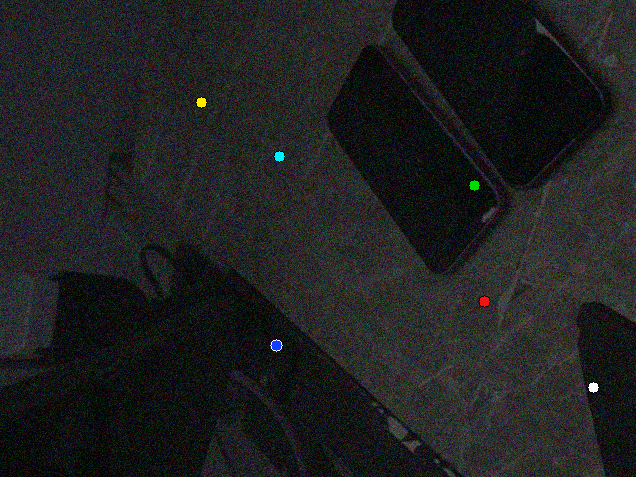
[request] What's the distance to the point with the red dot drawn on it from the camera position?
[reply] Around 33.0 centimetres.
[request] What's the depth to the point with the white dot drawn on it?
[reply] Around 12.6 centimetres.
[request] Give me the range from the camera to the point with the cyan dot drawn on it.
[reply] Around 48.2 centimetres.
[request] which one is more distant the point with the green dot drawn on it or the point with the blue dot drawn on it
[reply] The point with the blue dot drawn on it.
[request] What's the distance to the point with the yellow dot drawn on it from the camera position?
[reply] Around 57.5 centimetres.
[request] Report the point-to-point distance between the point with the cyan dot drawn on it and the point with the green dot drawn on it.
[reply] Around 20.2 centimetres.
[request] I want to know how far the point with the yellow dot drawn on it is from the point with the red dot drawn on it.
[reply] Around 35.6 centimetres.
